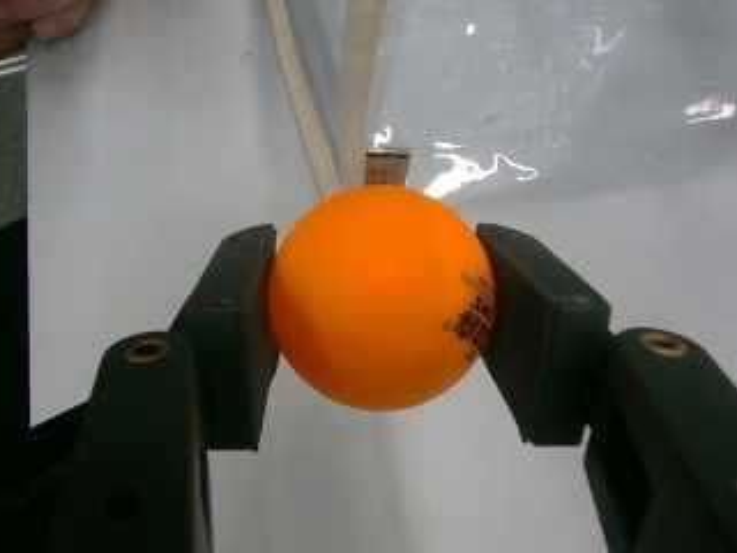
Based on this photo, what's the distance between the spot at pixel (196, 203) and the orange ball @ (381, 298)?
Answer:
19 centimeters
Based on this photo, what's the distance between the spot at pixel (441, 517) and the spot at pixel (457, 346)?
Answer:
15 centimeters
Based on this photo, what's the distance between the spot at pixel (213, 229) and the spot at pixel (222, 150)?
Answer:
4 centimeters
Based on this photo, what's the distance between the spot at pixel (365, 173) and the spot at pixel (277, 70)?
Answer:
11 centimeters
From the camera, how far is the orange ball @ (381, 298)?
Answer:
9 centimeters
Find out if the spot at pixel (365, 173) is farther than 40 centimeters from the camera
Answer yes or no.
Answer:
no
